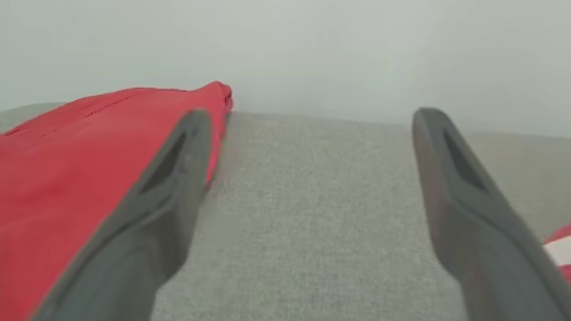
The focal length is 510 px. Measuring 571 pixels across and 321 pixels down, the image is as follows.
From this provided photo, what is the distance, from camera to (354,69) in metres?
0.572

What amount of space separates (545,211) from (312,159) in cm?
15.8

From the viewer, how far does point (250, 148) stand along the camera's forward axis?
381 millimetres

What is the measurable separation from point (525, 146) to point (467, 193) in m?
0.358

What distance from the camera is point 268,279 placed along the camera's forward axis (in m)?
0.264

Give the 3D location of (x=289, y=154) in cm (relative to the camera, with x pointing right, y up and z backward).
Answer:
(0.4, 0.5, -37.2)

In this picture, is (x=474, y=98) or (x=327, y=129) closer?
(x=327, y=129)

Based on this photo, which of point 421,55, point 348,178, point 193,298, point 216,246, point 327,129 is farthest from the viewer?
point 421,55

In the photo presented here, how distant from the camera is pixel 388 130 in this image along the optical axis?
41.4 cm

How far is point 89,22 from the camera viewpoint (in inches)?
22.99

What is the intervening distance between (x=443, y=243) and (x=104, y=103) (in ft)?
1.267

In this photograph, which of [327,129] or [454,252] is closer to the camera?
[454,252]

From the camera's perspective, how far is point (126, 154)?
317mm

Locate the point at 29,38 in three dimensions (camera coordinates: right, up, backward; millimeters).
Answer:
(-306, 148, -602)

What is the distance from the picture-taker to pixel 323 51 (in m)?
0.567

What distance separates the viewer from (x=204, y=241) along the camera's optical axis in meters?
0.287

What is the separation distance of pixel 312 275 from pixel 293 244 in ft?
0.083

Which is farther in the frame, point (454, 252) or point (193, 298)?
point (193, 298)

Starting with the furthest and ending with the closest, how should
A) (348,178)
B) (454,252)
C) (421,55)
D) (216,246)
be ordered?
(421,55) > (348,178) > (216,246) > (454,252)

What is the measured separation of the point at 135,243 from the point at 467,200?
0.173ft

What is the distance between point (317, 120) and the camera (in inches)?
17.08

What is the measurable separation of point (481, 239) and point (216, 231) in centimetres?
23.0

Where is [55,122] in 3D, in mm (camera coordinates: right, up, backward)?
(-174, 30, -389)
